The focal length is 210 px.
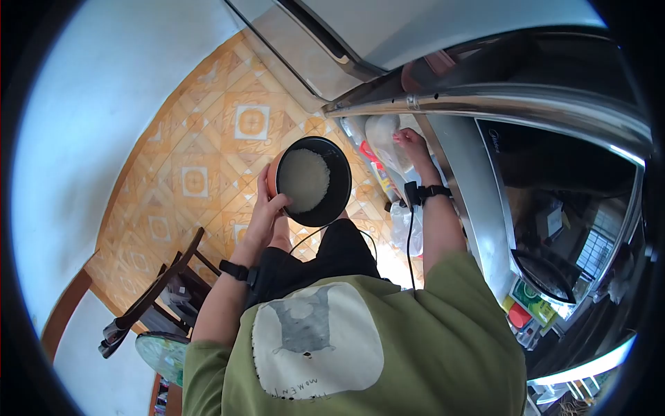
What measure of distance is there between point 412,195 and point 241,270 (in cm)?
38.0

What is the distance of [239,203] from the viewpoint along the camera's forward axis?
45.80 inches

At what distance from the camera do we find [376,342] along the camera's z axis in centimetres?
19.3

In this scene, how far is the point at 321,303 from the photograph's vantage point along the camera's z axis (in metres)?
0.28

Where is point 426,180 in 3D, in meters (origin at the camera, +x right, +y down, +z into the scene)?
(0.215, -0.067, 0.477)

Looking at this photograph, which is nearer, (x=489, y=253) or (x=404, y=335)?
(x=404, y=335)

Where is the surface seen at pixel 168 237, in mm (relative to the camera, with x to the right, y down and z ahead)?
(-1194, 206, 1154)

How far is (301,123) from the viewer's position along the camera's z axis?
42.47 inches

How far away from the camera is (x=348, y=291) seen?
278 millimetres

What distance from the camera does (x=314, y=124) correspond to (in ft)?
3.60

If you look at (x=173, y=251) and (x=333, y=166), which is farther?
(x=173, y=251)

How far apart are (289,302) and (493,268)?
52.6 cm

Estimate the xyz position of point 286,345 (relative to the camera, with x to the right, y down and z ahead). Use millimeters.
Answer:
(-56, 153, 197)

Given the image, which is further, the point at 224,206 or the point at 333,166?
the point at 224,206

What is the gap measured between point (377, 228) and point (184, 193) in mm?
1282

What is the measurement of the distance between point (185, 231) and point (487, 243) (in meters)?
1.56

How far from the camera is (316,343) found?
207mm

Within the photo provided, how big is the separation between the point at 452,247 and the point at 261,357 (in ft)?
1.19

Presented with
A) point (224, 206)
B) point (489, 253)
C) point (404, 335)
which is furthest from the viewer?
point (224, 206)

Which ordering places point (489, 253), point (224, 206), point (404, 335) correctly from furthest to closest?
point (224, 206) → point (489, 253) → point (404, 335)

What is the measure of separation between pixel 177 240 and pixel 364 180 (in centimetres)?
134.7

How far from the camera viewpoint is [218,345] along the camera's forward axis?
0.25 meters

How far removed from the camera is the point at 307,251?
1.36 m
